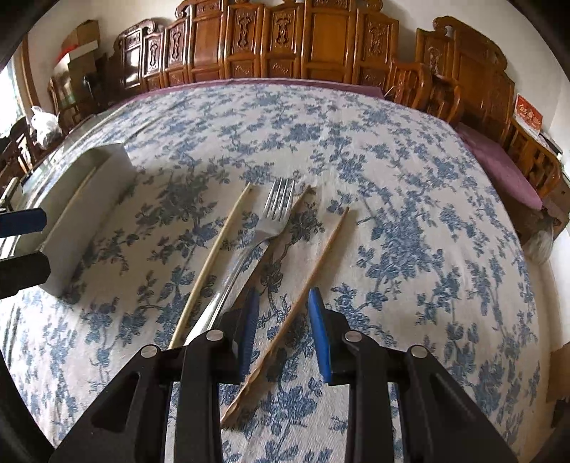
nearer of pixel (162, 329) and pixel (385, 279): pixel (162, 329)
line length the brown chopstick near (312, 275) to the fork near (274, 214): 0.07 meters
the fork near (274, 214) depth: 0.20 meters
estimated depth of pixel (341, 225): 0.19 meters
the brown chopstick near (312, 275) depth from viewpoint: 0.16 meters
